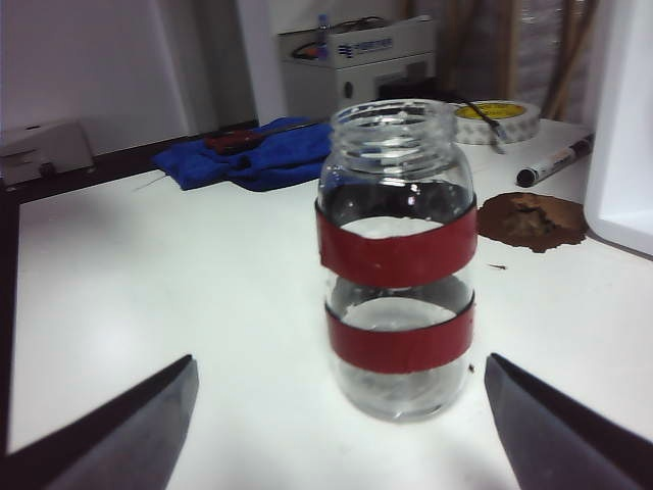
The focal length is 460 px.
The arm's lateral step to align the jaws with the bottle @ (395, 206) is 2.8 centimeters to the right.
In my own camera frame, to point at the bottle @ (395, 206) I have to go up.
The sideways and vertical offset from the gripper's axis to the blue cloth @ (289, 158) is 4.4 centimeters to the left and 9.4 centimeters down.
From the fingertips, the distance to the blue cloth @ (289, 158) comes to 40.7 centimeters.
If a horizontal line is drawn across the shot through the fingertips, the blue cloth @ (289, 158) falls above it.
